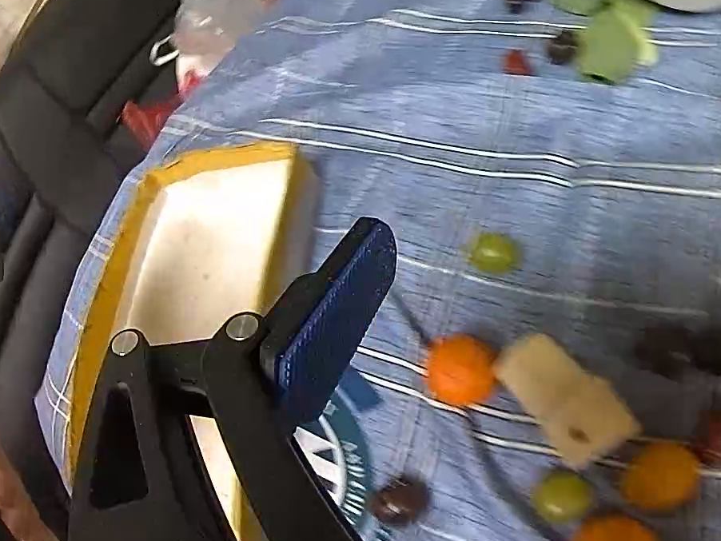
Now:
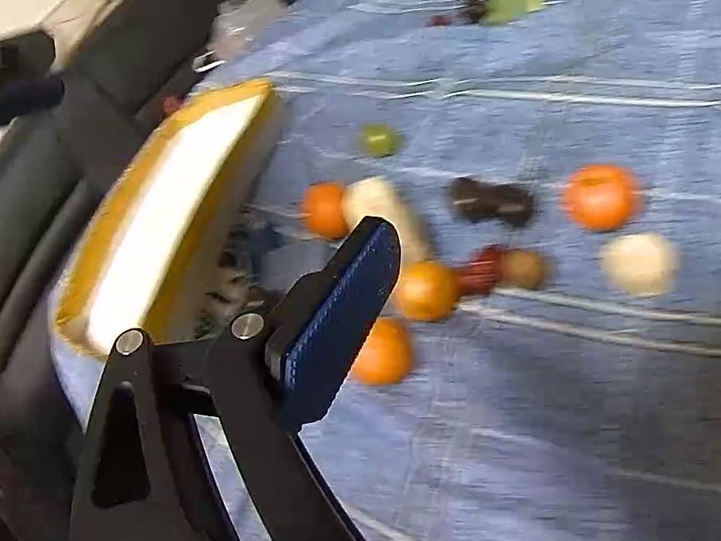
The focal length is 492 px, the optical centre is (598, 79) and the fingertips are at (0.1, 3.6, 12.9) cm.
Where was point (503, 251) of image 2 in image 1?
out of view
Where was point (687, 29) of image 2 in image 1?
out of view
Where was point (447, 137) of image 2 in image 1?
[592, 250]
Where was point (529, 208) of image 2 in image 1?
out of view
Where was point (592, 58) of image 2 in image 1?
out of view
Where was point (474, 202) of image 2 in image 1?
[686, 357]
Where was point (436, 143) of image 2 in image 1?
[579, 258]
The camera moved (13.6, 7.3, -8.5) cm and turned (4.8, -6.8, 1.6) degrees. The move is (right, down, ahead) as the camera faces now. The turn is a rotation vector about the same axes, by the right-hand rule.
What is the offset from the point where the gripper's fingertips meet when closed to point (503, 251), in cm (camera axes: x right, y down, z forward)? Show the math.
Match in image 1: out of view, so can't triangulate
Estimated depth ≈ 23.4 cm
Right of the camera ≈ -4.8 cm
Down from the camera ≈ 8.6 cm
From the fingertips = (right, down, depth) - fingertips = (-4.8, 8.6, 23.4) - (0.1, 3.6, 12.9) = (-4.9, 5.0, 10.5) cm
Between the fingers? no
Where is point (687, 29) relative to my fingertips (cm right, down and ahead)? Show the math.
Match in image 1: out of view, so can't triangulate
Estimated depth ≈ 37.4 cm
Right of the camera ≈ 6.9 cm
Down from the camera ≈ -3.9 cm
From the fingertips = (right, down, depth) - fingertips = (6.9, -3.9, 37.4) - (0.1, 3.6, 12.9) = (6.8, -7.5, 24.5) cm
Between the fingers? no
